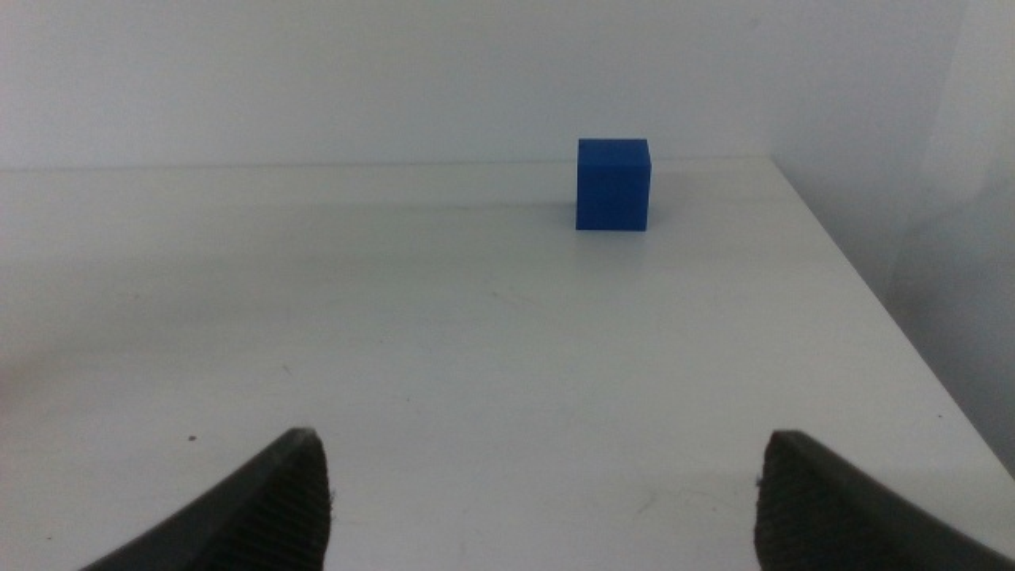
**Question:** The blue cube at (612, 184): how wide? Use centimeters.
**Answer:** Around 4.9 cm.

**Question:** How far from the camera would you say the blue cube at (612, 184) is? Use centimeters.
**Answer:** Around 49.6 cm.

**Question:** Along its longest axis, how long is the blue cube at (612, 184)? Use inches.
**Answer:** Around 2.7 in.

